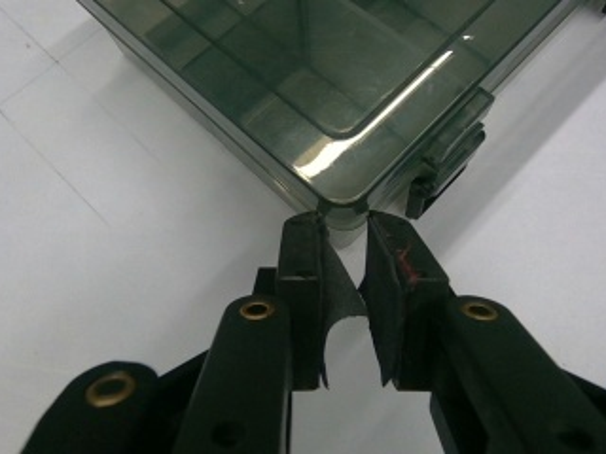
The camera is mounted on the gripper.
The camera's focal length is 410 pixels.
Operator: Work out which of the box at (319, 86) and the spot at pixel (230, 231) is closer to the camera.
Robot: The box at (319, 86) is the nearer one.
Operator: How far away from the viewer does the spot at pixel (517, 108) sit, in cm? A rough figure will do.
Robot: About 15cm from the camera.
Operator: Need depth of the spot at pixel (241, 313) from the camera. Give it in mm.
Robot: The depth is 70mm.
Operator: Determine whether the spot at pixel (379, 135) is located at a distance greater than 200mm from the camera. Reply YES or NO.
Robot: NO
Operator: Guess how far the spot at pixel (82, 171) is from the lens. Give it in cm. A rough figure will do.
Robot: Close to 16cm.
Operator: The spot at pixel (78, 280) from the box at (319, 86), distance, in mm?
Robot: About 105mm, straight-line.
